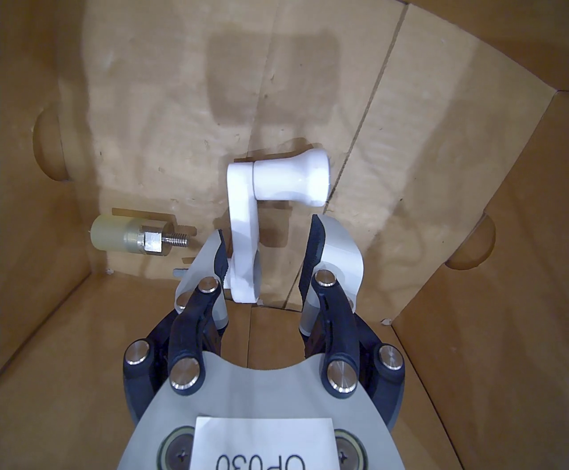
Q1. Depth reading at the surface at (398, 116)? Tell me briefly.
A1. Close to 11.7 cm.

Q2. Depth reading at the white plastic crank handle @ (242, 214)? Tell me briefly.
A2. Close to 12.3 cm.

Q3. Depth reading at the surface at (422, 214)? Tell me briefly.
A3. Close to 14.8 cm.

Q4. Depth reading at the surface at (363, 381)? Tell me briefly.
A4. Close to 6.5 cm.

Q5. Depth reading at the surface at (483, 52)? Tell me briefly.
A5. Close to 9.7 cm.

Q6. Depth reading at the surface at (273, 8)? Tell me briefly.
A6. Close to 9.6 cm.

